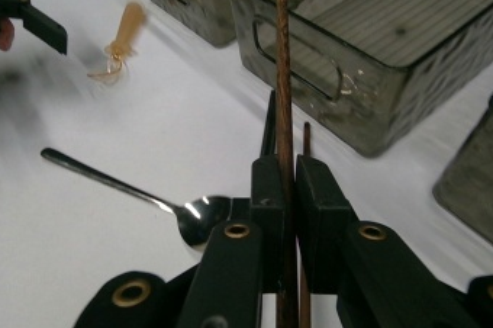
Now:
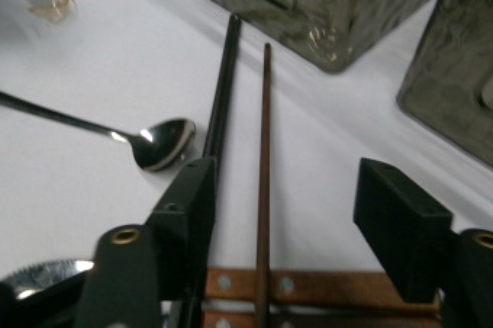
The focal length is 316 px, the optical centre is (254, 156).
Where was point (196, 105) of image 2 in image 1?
[238, 179]
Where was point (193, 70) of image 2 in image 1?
[235, 143]
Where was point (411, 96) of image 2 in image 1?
[447, 190]
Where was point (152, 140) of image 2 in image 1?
[198, 215]
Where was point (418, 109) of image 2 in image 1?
[454, 205]
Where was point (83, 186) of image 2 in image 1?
[130, 255]
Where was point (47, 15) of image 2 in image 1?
[102, 79]
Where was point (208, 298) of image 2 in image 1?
out of view
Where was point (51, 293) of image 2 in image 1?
on the gripper
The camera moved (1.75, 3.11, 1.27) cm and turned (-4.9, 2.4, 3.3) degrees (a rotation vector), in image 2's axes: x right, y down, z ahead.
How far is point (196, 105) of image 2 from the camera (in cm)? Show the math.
Same point in image 1: (238, 179)
Lens distortion: small
With the camera's turn undone = (238, 179) rotated by (4.9, -2.4, -3.3) degrees = (225, 153)
Shift in y = 153 − 105 = 48 px
Pixels from centre = 153 − 156 = -3 px
Depth = (focal length × move down − pixels from centre × move ahead) ÷ shift = (316 × 3.11 − (-3) × 1.27) ÷ 48 = (982.76 − (-3.81)) ÷ 48 = 986.57 ÷ 48 = 20.6 cm
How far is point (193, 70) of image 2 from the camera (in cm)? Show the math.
Same point in image 1: (235, 143)
Lens distortion: small
With the camera's turn undone = (235, 143) rotated by (4.9, -2.4, -3.3) degrees = (220, 117)
Shift in y = 117 − 70 = 47 px
Pixels from centre = 117 − 156 = -39 px
Depth = (focal length × move down − pixels from centre × move ahead) ÷ shift = (316 × 3.11 − (-39) × 1.27) ÷ 47 = (982.76 − (-49.53)) ÷ 47 = 1032.29 ÷ 47 = 22.0 cm
